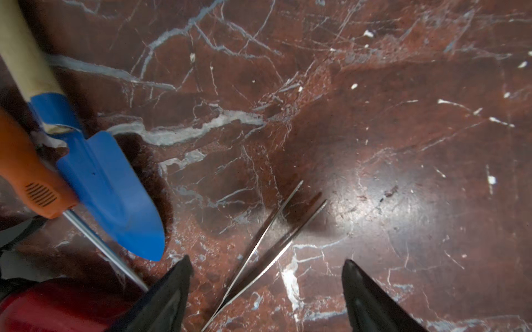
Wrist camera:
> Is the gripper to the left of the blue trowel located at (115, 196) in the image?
nope
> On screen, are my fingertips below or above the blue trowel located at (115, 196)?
Below.
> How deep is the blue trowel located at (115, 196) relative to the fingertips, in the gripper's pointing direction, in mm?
Approximately 49mm.
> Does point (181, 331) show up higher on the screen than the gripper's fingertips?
Nope.
